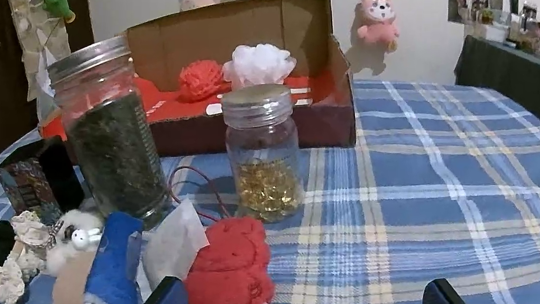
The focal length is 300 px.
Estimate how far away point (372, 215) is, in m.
0.183
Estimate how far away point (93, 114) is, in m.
0.135
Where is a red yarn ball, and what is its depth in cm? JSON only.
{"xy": [201, 80], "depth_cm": 38.1}
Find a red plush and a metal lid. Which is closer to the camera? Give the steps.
Red plush: at (228, 282), depth: about 11.8 cm
Metal lid: at (266, 104), depth: about 15.1 cm
Compare the depths: 11.8 < 15.1
Closer to the camera: red plush
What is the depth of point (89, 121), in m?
0.136
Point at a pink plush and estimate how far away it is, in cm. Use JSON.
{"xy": [380, 27], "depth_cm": 103.7}
